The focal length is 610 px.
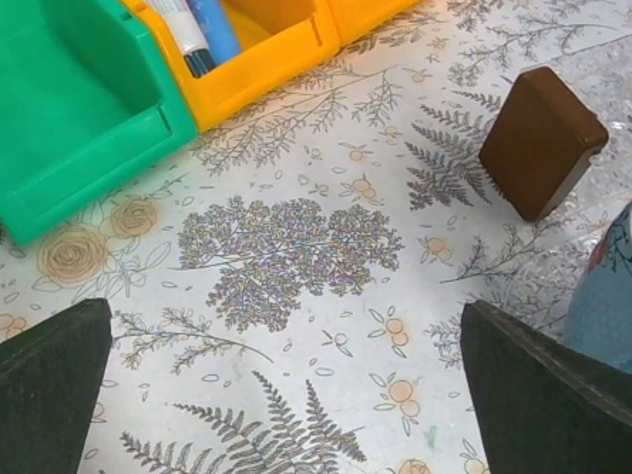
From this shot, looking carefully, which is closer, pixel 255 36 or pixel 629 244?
pixel 629 244

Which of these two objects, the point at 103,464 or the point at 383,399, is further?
the point at 383,399

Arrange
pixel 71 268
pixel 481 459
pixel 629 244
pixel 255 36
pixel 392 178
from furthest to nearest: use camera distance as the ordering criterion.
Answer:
pixel 255 36
pixel 392 178
pixel 71 268
pixel 481 459
pixel 629 244

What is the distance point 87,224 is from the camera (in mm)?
359

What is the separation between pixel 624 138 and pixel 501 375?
37.4 cm

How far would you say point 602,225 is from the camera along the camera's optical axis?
1.296 ft

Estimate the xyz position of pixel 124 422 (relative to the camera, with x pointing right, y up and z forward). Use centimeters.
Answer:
(-9.6, -9.3, 30.3)

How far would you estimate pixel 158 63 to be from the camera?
0.34 meters

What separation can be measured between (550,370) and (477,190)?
1.019 feet

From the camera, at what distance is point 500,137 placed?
383mm

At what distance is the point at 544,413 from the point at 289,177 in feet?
0.99

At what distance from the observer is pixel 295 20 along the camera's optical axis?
1.377 feet

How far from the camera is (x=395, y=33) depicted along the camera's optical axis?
0.47 m

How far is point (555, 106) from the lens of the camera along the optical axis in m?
0.33

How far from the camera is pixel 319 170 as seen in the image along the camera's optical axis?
397mm

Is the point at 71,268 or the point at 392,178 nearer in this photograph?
the point at 71,268

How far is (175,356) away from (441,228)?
0.18 metres

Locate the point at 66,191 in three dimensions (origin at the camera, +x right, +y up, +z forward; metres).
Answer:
(-0.136, 0.025, 0.328)

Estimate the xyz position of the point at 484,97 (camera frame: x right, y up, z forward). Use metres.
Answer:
(0.121, 0.101, 0.445)

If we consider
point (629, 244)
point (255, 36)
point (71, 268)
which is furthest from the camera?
point (255, 36)

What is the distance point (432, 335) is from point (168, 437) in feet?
0.50

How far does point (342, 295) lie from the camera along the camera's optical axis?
1.154 feet

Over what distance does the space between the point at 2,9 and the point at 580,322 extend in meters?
0.41
